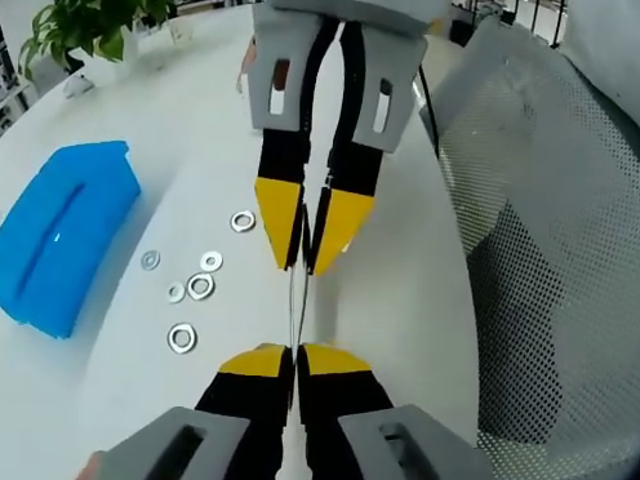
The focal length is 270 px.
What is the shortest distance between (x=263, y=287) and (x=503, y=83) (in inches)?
11.66

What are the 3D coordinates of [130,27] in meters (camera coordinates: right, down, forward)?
(-0.361, -0.416, 0.310)

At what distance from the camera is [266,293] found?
164 millimetres

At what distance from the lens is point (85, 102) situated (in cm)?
36.4

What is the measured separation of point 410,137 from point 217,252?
8.87 inches

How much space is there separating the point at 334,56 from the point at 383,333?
0.48 m

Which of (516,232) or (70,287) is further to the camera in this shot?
(516,232)

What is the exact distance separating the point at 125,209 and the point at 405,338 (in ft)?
0.78

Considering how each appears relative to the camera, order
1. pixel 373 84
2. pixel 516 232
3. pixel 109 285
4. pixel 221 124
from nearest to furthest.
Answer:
pixel 373 84, pixel 109 285, pixel 516 232, pixel 221 124

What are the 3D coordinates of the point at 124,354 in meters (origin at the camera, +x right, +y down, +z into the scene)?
(-0.121, 0.076, 0.129)

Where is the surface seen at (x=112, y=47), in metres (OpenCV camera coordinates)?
(-0.380, -0.361, 0.299)

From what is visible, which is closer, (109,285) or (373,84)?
(373,84)

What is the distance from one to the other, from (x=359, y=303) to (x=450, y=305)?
2.49 inches

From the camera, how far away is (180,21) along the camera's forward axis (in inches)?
17.56

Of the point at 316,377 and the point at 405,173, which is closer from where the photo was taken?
the point at 316,377

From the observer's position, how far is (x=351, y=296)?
166 mm

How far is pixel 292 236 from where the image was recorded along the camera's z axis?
130 mm

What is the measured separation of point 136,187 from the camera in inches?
7.86

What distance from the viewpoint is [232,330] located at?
0.15 m

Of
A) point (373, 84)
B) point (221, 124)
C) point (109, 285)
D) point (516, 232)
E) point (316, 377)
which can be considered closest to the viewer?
point (316, 377)

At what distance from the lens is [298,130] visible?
11.4cm

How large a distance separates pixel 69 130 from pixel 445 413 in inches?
24.10

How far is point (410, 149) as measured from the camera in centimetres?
25.6
